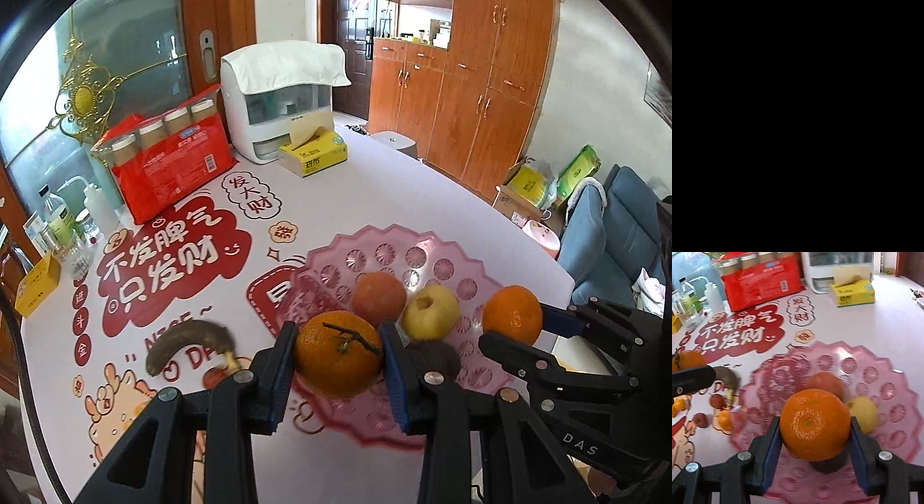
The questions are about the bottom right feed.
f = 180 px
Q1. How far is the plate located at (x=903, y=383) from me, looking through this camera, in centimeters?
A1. 24.3

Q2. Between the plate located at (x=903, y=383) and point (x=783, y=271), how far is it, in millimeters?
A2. 552

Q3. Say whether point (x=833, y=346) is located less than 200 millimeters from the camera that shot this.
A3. No

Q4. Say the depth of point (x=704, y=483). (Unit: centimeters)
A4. 6.6

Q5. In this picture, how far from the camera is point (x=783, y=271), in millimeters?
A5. 568

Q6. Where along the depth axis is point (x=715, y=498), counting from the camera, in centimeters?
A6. 23.2

